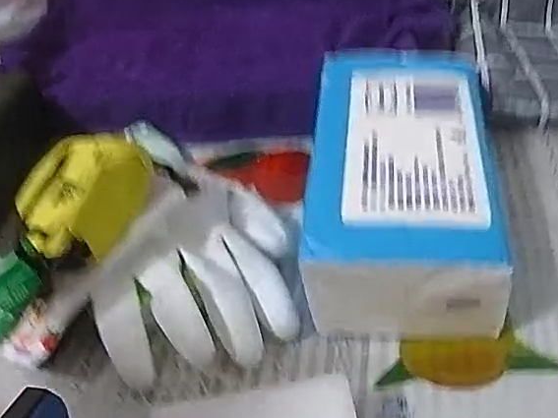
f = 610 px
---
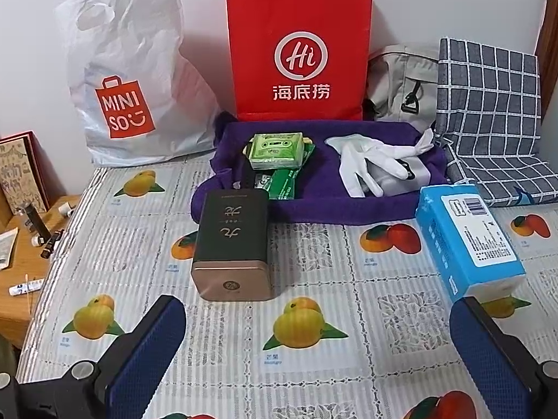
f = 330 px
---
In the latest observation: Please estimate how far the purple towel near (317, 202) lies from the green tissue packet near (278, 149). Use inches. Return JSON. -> {"result_in": 4.2}
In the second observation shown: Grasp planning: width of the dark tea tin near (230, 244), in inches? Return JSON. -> {"result_in": 3.0}
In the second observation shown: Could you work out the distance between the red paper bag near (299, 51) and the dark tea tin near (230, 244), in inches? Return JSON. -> {"result_in": 13.2}
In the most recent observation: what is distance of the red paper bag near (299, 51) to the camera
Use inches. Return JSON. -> {"result_in": 19.6}
